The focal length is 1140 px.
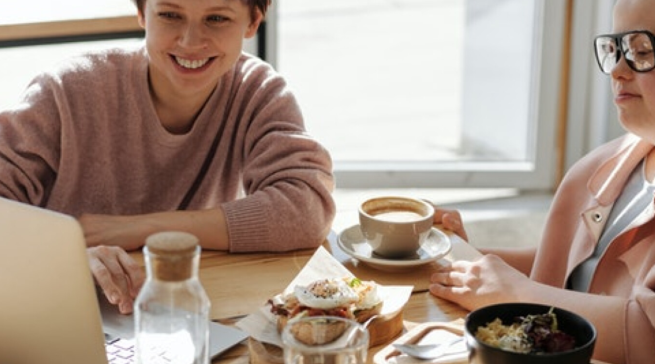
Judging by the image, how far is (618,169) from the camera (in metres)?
1.77

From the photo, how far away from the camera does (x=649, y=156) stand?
69.4 inches

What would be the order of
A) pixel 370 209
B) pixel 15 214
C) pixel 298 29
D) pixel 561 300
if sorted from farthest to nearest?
pixel 298 29
pixel 370 209
pixel 561 300
pixel 15 214

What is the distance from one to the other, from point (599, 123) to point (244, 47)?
126 centimetres

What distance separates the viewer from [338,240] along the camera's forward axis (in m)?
1.74

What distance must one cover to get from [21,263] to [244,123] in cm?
81

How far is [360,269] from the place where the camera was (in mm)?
1663

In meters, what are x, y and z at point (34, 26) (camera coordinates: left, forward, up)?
(0.82, 3.18, 0.43)

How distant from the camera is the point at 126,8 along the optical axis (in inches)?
131

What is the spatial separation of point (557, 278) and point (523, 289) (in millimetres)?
449

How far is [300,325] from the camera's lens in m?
1.19

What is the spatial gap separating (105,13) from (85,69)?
143 centimetres

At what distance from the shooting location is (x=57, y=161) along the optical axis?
6.16 ft

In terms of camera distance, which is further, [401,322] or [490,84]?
[490,84]

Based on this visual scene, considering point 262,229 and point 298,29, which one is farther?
point 298,29

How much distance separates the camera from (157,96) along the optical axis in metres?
1.94

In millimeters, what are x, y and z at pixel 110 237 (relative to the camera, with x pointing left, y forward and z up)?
(321, 1694, -82)

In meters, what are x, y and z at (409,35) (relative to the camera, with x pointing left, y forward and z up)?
(-0.29, 4.07, 0.52)

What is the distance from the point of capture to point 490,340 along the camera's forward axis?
4.12ft

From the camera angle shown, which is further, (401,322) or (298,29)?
(298,29)

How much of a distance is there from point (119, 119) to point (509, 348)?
3.01 feet

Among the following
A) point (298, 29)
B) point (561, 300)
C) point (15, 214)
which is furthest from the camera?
point (298, 29)

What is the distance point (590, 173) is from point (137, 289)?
0.79 m
